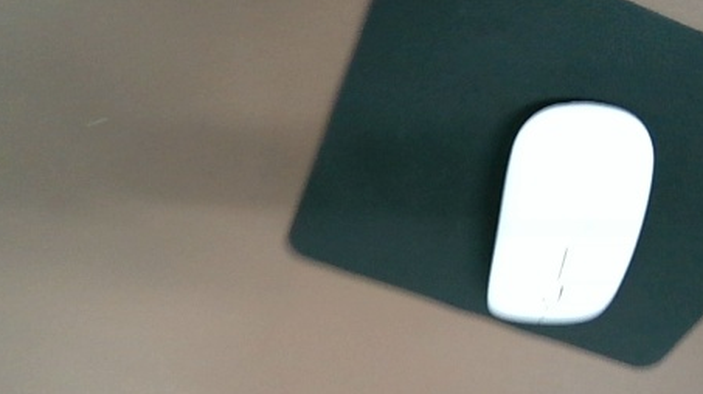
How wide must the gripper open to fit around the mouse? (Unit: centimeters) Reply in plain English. Around 6.0 cm, I'd say.
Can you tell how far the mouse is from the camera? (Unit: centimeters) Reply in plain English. Roughly 24.1 cm from the viewpoint.
